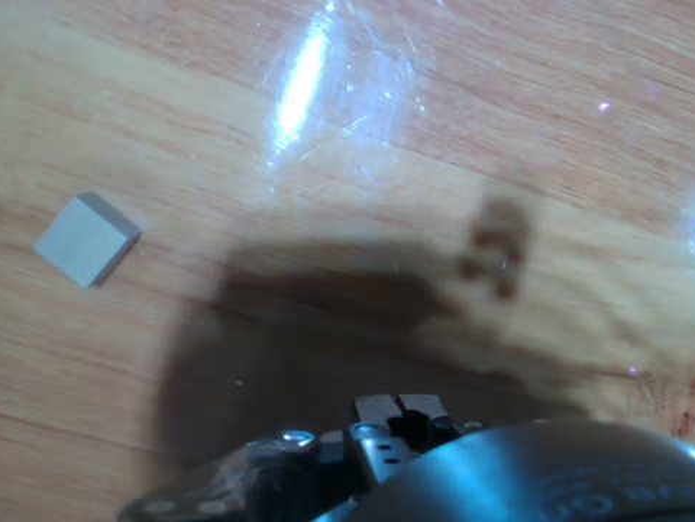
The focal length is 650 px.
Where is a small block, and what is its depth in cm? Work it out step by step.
Location: (91, 237)
Opposite edges: (63, 271), (113, 207)
Size in pixels = sqrt((113 - 63)^2 + (271 - 207)^2) = 81 px
Actual size: about 3.7 cm
Depth = focal length * actual size / size in pixels = 650 * 3.7 / 81 = 29.7 cm
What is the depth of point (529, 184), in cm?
30.6
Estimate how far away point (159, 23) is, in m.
0.298
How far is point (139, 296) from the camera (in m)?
0.317
